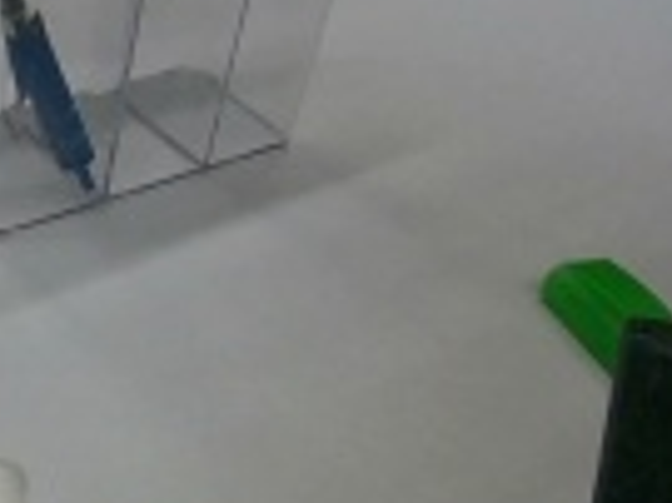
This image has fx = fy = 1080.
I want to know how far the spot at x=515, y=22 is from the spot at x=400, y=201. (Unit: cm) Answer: 18.1
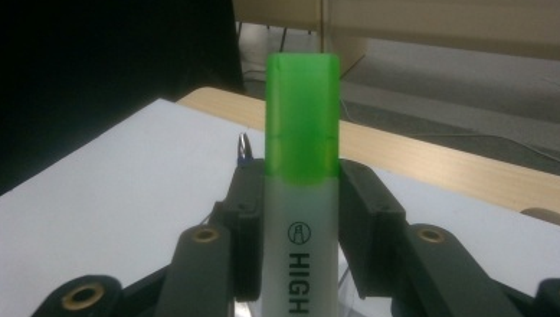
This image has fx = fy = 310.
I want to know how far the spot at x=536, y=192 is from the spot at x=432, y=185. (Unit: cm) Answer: 11.6
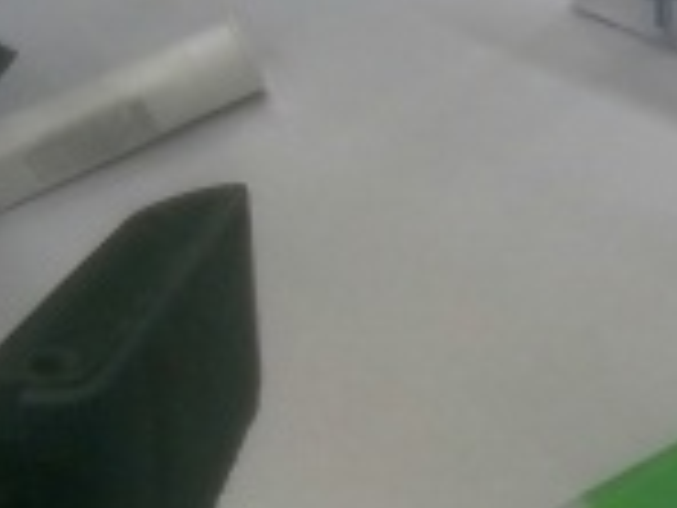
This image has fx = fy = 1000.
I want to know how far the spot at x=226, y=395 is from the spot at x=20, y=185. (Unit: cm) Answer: 23.8
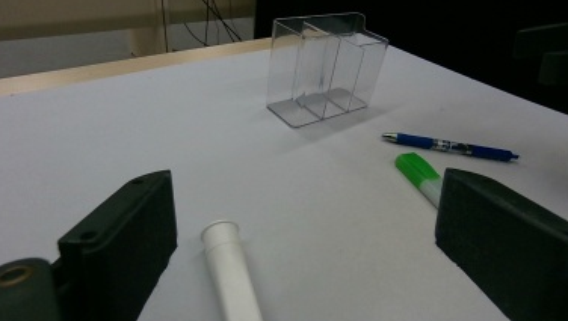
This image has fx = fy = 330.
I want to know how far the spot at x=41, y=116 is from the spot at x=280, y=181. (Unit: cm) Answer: 25.6
